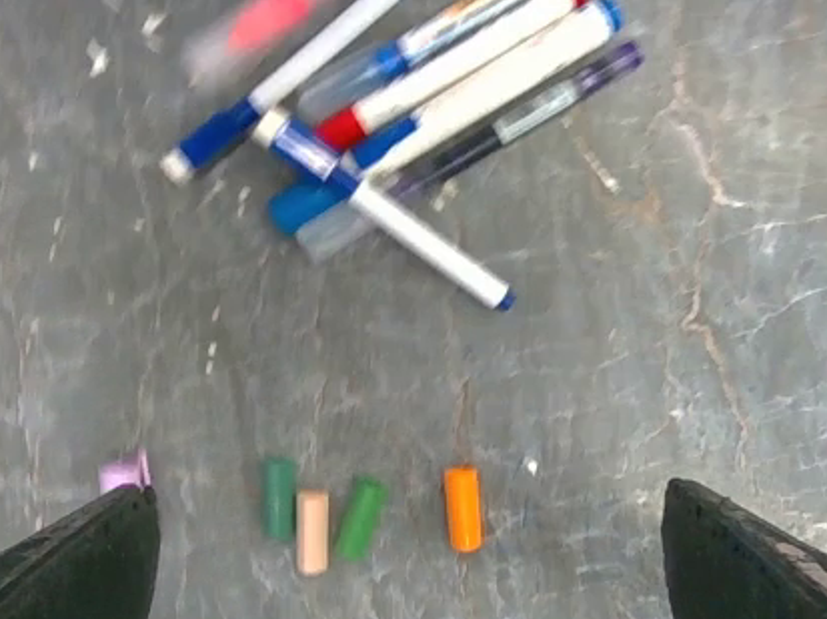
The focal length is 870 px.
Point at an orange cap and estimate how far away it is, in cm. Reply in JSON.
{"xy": [459, 477], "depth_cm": 32.9}
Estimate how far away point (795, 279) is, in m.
0.32
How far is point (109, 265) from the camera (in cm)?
33.6
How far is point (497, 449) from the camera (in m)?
0.34
